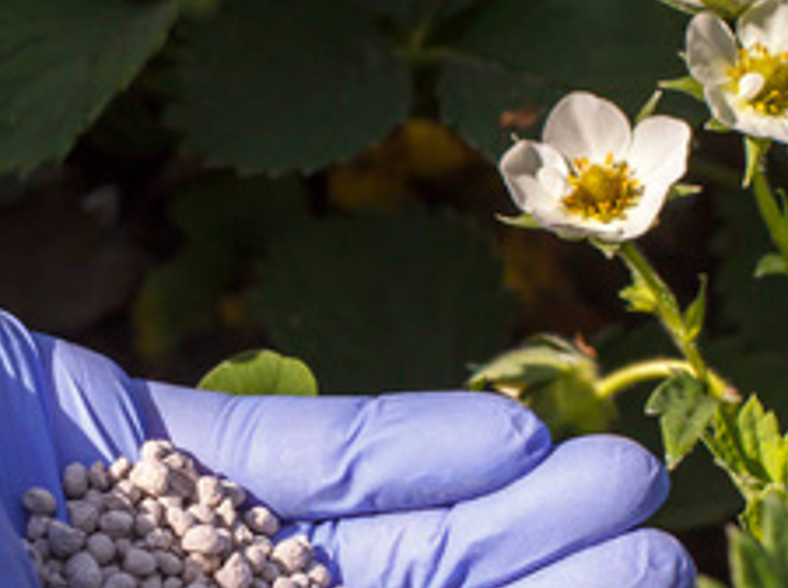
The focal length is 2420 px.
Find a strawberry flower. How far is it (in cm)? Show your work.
Pixel: (597, 169)
Edge pixels: (509, 183), (684, 155)
Size in pixels = √((684 − 509)² + (183 − 155)²) = 177 px
Real size ≈ 2.8 cm
Distance from the camera = focal length × real size ÷ size in pixels = 2420 × 2.8 ÷ 177 = 38.3 cm
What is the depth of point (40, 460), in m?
0.39
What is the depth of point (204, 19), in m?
0.50
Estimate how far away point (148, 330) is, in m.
0.54
